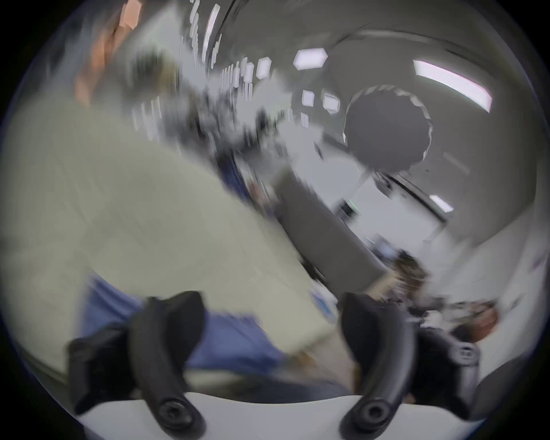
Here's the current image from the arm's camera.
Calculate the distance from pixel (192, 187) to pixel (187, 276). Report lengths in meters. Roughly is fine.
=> 0.60 m
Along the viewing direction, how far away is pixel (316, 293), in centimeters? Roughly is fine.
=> 77 cm
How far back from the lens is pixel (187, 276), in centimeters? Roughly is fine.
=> 38 cm
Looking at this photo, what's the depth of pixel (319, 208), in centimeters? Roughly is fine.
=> 113 cm
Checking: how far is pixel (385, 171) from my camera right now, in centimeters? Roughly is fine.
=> 120 cm
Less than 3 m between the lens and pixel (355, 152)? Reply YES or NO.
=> YES
